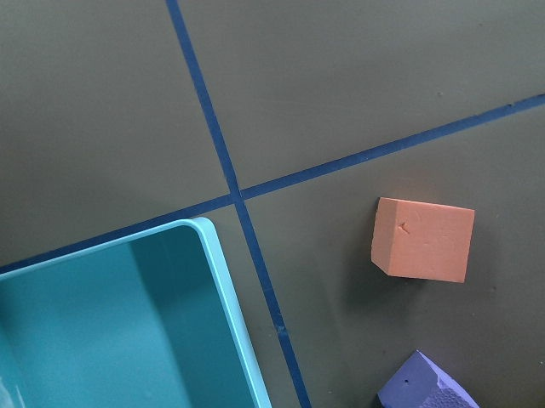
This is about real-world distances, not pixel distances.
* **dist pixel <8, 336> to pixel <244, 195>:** 26.0 centimeters
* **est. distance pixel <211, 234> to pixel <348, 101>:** 17.2 centimeters
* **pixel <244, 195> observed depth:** 36.8 centimeters
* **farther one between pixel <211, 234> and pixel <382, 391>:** Pixel <382, 391>
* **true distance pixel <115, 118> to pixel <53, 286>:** 16.7 centimeters
